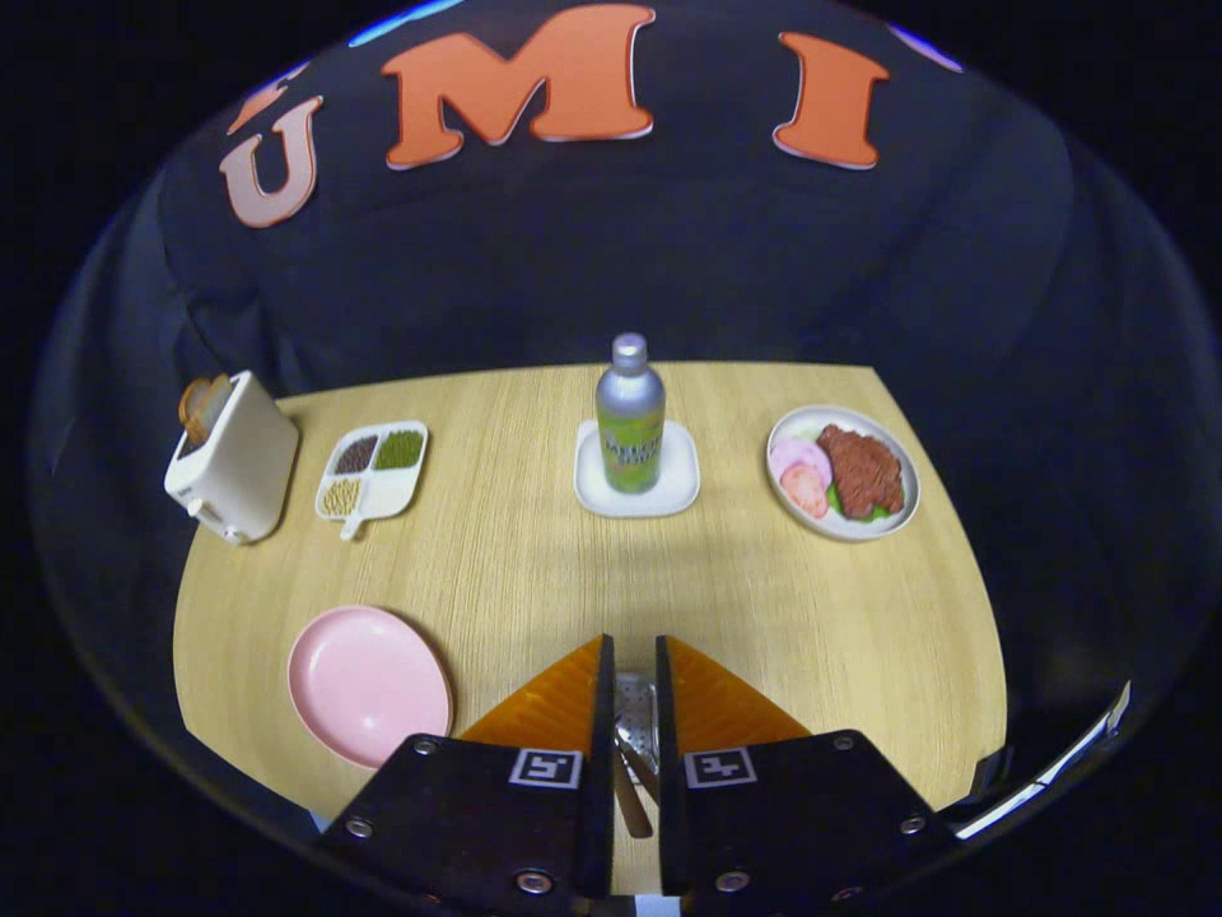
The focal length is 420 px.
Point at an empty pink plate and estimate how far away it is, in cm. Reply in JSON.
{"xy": [369, 683], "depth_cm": 30.2}
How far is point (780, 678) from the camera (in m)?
0.32
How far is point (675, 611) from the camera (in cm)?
36.4
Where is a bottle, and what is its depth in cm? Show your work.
Position in the image: (630, 414)
Opposite edges: (596, 413), (665, 413)
Span in pixels = 665 - 596 = 69 px
Actual span ≈ 5.8 cm
Distance from the camera = focal length × actual span / span in pixels = 420 × 5.8 / 69 = 35.3 cm
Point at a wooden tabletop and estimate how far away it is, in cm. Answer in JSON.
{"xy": [525, 561], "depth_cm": 40.0}
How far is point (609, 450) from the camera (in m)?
0.38
